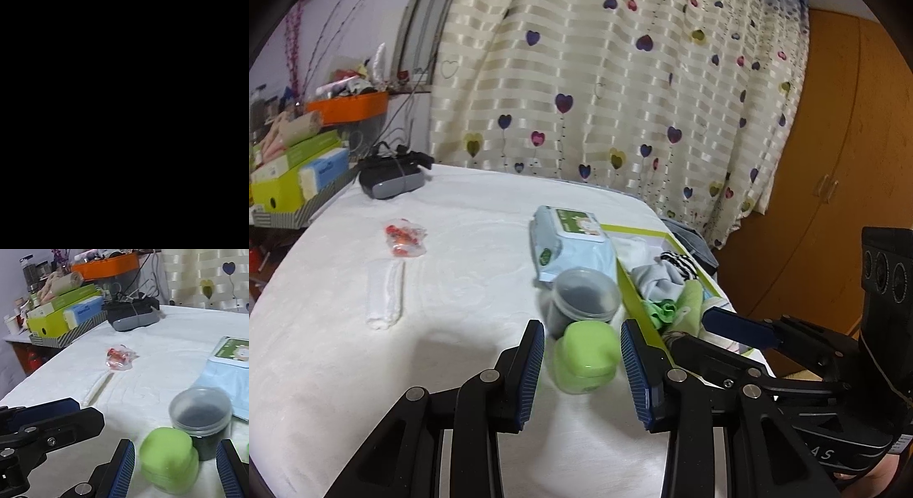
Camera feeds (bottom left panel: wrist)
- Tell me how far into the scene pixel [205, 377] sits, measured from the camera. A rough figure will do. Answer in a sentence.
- Looking through the camera, pixel [205, 377] is about 27cm away.
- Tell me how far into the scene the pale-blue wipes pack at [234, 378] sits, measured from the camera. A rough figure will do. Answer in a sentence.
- Looking through the camera, the pale-blue wipes pack at [234, 378] is about 25cm away.
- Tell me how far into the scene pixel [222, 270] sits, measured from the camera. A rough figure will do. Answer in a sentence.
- Looking through the camera, pixel [222, 270] is about 65cm away.
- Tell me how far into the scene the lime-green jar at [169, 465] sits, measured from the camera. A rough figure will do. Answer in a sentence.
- Looking through the camera, the lime-green jar at [169, 465] is about 18cm away.
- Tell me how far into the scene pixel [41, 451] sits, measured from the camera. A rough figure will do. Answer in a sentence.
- Looking through the camera, pixel [41, 451] is about 11cm away.
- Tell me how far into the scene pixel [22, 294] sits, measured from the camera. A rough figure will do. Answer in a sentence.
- Looking through the camera, pixel [22, 294] is about 117cm away.
